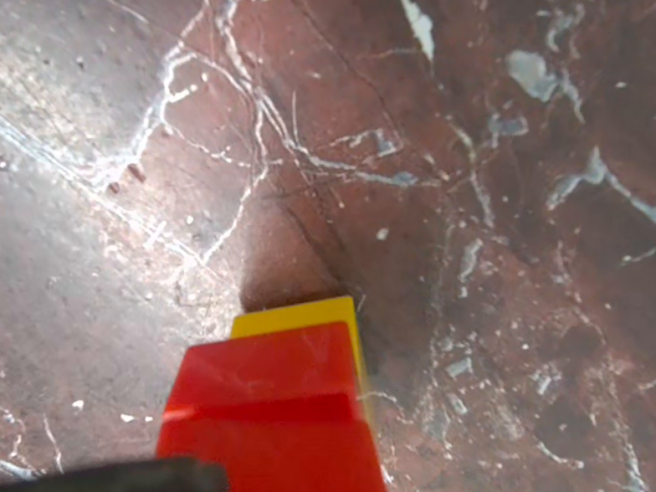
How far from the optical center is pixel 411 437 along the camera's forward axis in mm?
174

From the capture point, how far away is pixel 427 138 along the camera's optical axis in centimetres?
13.6

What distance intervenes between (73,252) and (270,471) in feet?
0.314

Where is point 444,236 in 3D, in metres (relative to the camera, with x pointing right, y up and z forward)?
(0.028, 0.003, 0.147)

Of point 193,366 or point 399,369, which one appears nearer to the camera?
point 193,366

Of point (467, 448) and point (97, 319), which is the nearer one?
point (97, 319)

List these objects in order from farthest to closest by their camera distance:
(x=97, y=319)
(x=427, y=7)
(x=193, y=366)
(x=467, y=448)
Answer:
(x=467, y=448), (x=97, y=319), (x=427, y=7), (x=193, y=366)

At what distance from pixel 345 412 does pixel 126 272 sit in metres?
0.085

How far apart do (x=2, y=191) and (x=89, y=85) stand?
1.45 inches

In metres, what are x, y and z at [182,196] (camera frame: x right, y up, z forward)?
(-0.038, 0.012, 0.140)

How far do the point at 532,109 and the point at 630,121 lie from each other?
0.022m

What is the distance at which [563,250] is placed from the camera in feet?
0.492

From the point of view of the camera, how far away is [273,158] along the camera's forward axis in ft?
0.449

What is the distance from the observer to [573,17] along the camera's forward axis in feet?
0.417

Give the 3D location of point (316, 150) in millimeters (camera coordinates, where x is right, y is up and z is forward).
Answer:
(-4, 22, 136)

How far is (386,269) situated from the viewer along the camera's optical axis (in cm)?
15.0

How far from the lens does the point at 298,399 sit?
88 millimetres

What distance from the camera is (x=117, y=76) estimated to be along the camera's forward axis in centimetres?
12.7

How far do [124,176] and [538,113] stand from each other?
0.327 ft

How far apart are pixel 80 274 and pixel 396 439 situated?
0.336 feet

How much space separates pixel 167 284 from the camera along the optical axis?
0.491ft

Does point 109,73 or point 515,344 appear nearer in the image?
point 109,73

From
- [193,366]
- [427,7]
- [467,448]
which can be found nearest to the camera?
[193,366]
